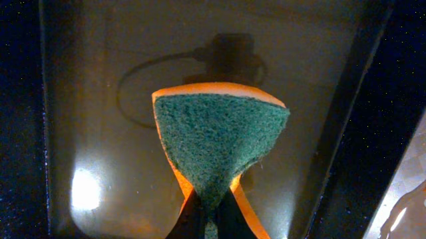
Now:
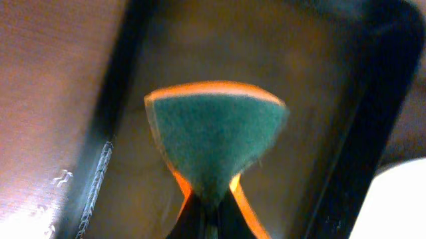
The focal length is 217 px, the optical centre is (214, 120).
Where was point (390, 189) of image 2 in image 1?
out of view
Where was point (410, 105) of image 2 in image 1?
out of view
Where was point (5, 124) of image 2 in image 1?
out of view
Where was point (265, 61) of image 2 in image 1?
out of view
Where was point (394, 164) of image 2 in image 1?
out of view
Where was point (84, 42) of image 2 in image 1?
out of view
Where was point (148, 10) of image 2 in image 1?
out of view
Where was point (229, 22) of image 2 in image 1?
out of view
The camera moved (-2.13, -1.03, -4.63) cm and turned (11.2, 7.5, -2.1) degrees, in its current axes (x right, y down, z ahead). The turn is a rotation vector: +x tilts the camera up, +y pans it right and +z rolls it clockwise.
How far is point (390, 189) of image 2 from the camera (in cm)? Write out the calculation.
Match in image 1: out of view, so can't triangulate
Depth ≈ 19.1 cm
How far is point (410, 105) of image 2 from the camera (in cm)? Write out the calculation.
Match in image 1: out of view, so can't triangulate
Depth ≈ 18.7 cm
